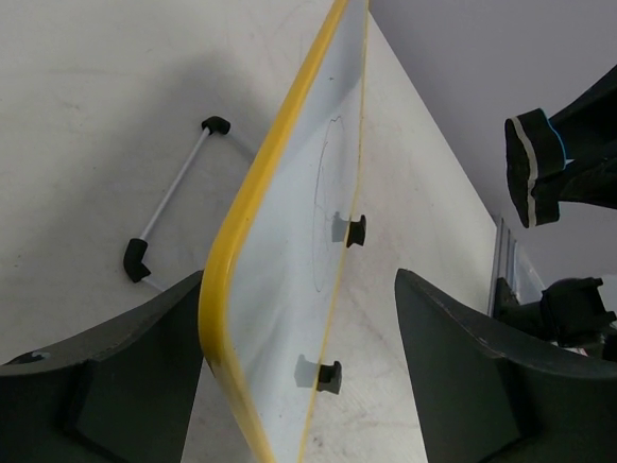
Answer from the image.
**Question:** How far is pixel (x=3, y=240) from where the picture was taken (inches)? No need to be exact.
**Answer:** 8 in.

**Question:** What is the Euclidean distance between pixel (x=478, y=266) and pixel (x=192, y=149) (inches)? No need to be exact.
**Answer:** 21 in.

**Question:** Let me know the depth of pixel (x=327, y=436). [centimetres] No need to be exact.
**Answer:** 31 cm.

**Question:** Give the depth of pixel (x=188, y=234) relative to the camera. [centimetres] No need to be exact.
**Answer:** 28 cm.

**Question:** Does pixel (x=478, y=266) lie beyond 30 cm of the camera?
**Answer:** Yes.

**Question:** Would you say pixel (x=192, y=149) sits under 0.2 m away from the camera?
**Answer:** No.

